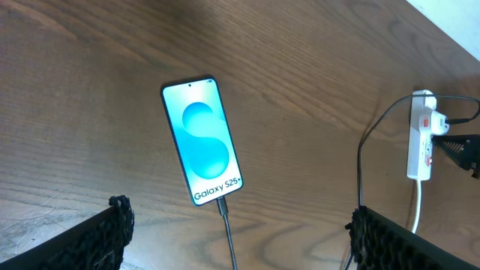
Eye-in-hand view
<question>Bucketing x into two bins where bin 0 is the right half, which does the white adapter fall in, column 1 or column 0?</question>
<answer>column 0</answer>
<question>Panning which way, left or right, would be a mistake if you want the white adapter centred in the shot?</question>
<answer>left</answer>
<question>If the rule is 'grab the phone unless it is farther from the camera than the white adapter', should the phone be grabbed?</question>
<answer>yes</answer>
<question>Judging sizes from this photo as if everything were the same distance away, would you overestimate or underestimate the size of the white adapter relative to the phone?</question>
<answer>underestimate</answer>
